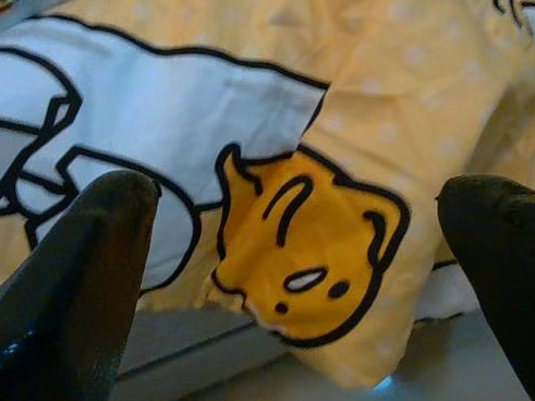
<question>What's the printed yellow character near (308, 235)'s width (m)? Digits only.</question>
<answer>0.100</answer>
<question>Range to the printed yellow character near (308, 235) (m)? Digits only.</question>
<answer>0.249</answer>
